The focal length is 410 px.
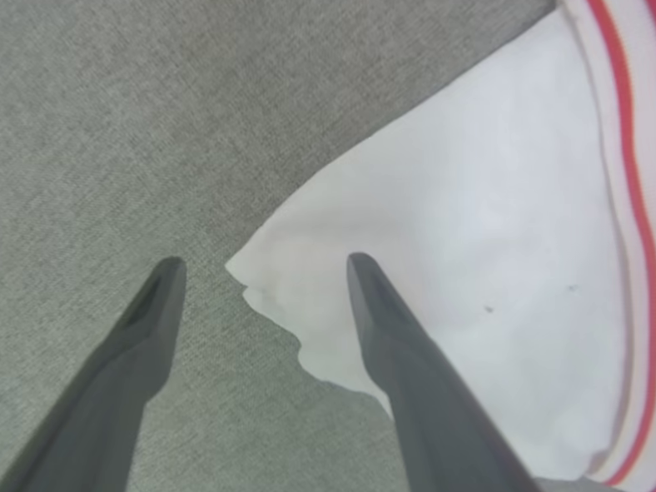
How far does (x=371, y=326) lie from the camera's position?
0.086 m

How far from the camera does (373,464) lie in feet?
0.495

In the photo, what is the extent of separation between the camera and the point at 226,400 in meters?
0.144

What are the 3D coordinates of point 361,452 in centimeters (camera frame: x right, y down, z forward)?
(1.2, 7.5, 15.0)

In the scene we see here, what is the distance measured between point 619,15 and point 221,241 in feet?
0.454

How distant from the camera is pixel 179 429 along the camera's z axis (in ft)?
0.478

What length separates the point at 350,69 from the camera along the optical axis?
127 mm

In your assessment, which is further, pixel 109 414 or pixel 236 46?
pixel 236 46

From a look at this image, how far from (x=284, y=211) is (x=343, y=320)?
0.042 metres

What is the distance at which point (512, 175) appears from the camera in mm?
130

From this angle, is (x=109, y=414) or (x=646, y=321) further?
(x=646, y=321)

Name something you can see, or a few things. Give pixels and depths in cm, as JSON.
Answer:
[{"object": "white sleeve", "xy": [464, 283], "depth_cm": 13.7}]

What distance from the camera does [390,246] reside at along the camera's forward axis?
0.135 m

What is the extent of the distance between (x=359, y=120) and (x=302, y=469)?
0.413ft

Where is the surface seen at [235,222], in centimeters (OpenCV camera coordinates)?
(-3.1, -0.8, 13.3)

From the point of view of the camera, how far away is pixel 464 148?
128mm

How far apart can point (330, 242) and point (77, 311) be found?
94 mm
